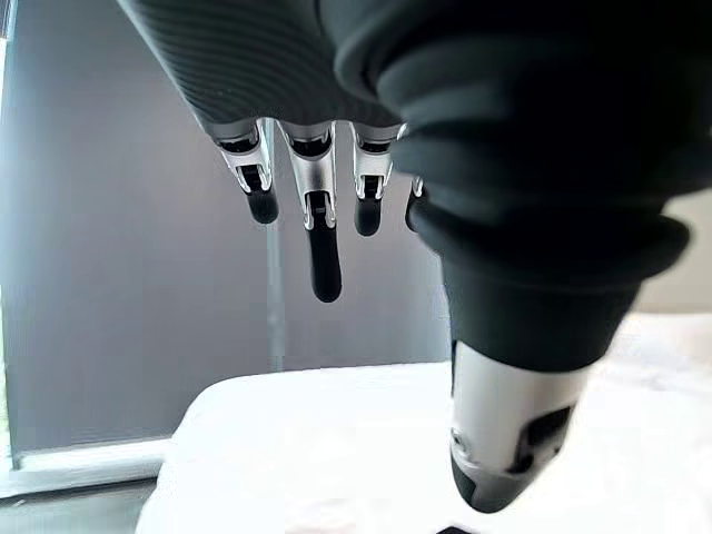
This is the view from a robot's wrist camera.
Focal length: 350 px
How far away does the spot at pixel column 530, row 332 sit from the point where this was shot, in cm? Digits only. 6.2
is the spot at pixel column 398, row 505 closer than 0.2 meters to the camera no
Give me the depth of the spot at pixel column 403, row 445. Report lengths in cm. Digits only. 53.1
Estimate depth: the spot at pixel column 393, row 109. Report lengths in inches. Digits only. 3.0
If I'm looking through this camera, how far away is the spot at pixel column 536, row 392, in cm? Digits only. 6.8
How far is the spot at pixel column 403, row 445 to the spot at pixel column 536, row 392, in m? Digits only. 0.513
